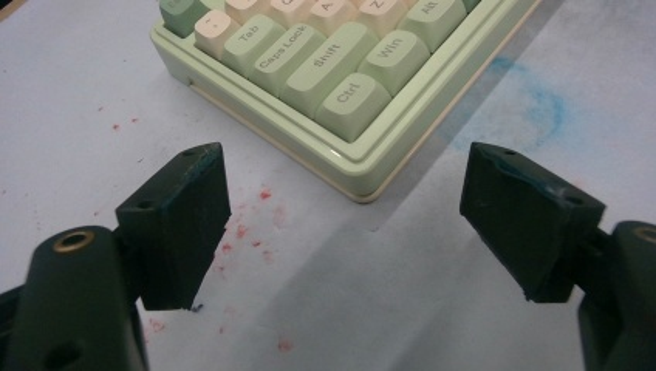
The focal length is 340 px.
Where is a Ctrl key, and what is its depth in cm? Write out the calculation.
Position in the image: (351, 105)
Endpoints: (332, 130), (373, 80)
Apparent size = √((373 − 332)² + (130 − 80)²) = 65 px
True size ≈ 2.2 cm
Depth = focal length × true size ÷ apparent size = 340 × 2.2 ÷ 65 = 11.5 cm
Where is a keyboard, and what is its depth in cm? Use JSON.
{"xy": [342, 74], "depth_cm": 12.2}
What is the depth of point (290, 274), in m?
0.121
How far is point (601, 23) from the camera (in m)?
0.133
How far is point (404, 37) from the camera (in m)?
0.119
